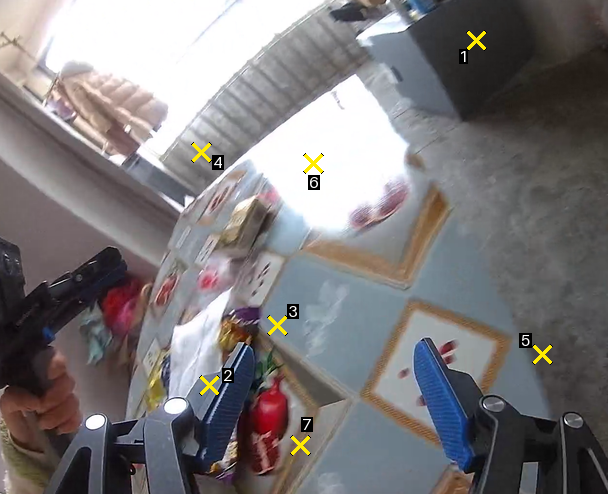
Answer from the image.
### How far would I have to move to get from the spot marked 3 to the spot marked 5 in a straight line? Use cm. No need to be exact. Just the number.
52

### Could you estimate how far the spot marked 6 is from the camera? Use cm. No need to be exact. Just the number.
33

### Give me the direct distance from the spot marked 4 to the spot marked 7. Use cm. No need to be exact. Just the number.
267

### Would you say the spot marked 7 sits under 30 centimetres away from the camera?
Yep

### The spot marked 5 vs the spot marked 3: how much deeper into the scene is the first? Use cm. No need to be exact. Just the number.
18

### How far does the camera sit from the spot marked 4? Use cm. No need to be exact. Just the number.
246

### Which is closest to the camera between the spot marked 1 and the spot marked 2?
spot marked 2

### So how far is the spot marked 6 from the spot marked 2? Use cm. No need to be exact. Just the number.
28

